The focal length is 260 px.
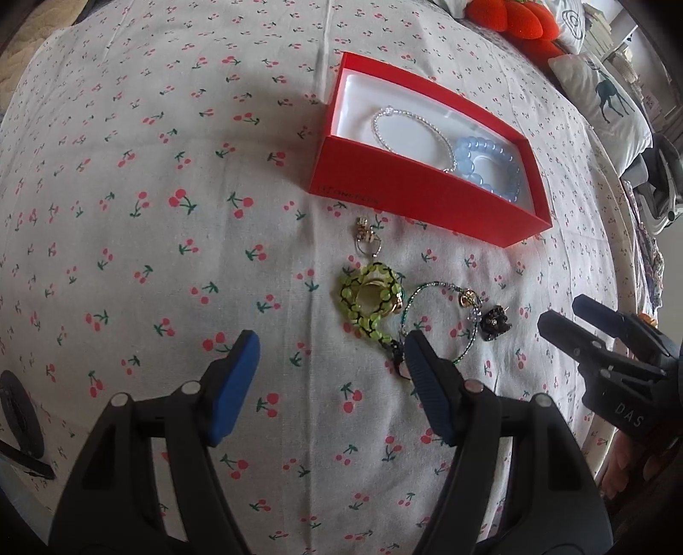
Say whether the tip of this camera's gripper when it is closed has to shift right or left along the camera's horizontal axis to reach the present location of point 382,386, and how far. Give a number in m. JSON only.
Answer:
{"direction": "right", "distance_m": 0.031}

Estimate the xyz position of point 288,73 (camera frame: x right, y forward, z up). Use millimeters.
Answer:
(-36, 178, 167)

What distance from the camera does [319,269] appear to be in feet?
0.488

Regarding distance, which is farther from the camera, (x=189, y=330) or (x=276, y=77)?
(x=276, y=77)

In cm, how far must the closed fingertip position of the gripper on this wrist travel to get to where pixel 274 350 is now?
3.0

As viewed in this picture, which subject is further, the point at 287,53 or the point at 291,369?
the point at 287,53

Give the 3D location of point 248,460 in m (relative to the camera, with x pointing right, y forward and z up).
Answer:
(-0.043, 0.108, -0.102)

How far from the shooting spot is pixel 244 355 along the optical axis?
94mm

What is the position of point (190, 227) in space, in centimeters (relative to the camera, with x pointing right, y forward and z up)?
(-7.9, 13.2, 2.3)

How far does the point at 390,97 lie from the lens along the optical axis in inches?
6.09

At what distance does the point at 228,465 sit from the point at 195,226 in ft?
0.442

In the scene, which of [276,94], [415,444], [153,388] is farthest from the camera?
[276,94]

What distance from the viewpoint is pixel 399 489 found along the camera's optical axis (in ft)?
0.385

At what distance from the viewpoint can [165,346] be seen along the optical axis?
0.382 feet

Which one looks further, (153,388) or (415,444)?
(415,444)

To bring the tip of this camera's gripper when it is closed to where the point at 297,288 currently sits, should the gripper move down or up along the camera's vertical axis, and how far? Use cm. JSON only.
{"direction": "up", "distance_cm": 2.4}

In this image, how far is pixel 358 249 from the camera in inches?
6.35

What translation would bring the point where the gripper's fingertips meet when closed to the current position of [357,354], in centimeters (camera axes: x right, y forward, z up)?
(1.5, 1.1, -1.4)

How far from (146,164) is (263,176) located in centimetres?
8.3

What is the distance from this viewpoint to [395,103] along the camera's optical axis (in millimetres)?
155

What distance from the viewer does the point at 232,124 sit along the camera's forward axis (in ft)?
0.505

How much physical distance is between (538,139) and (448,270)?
0.332 metres

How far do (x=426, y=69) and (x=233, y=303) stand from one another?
0.311 metres

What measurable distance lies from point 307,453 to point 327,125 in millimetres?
175

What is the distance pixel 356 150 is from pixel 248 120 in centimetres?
9.3

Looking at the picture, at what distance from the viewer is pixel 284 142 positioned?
0.533ft

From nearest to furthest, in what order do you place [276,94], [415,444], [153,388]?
[153,388]
[415,444]
[276,94]
